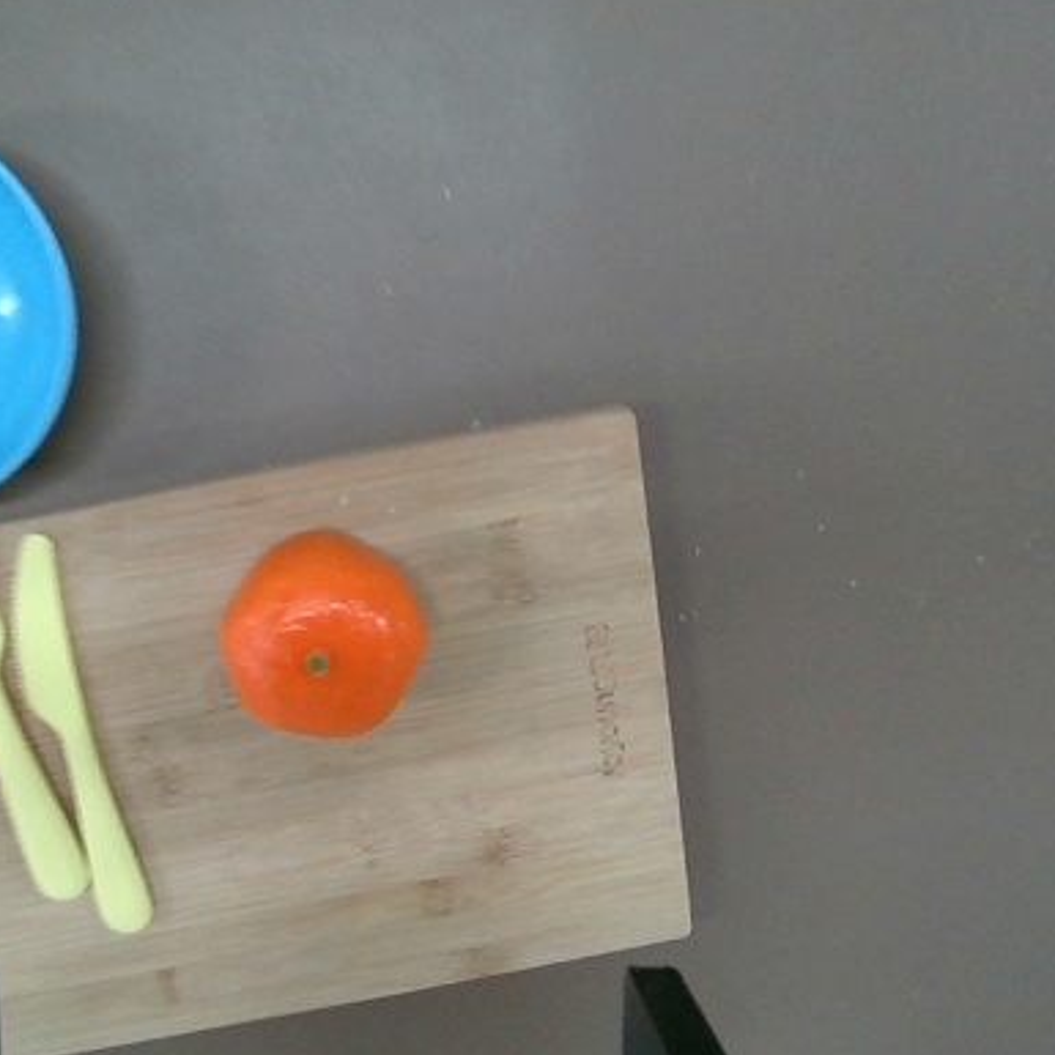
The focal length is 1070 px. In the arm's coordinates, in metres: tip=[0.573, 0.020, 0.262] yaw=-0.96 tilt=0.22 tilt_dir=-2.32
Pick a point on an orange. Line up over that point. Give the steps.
Orange: at (321, 626)
Where the gripper would land: (320, 588)
Gap right in the picture: about 0.000 m
Gap up in the picture: about -0.012 m
Picture right, in the arm's axes = (cos(yaw), sin(yaw)) = (cos(-0.96), sin(-0.96)) = (0.574, -0.819)
Picture up, in the arm's axes = (-sin(yaw), cos(yaw)) = (0.819, 0.574)
Move = gap right * picture right + gap up * picture up = 0.000 * (0.574, -0.819) + (-0.012) * (0.819, 0.574) = (-0.010, -0.007) m
New position = tip + move = (0.573, 0.020) + (-0.010, -0.007) = (0.563, 0.013) m
Length of the move = sqrt((-0.010)^2 + (-0.007)^2) = 0.012 m
Lined up before moving (within 0.02 m)? 0.012 < 0.02, so yes
